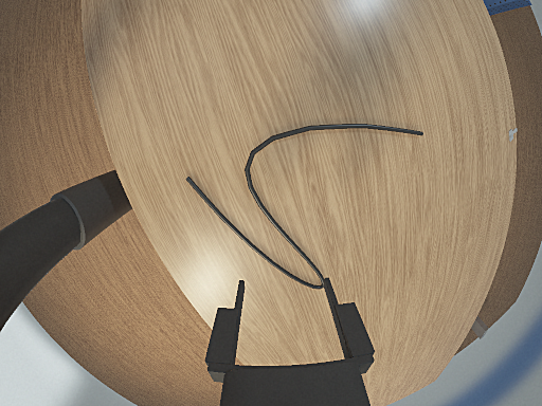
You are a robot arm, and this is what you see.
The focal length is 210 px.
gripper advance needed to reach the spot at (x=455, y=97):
86 mm
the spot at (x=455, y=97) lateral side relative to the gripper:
right
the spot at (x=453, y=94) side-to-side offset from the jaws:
right by 237 mm
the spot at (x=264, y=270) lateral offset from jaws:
left by 20 mm
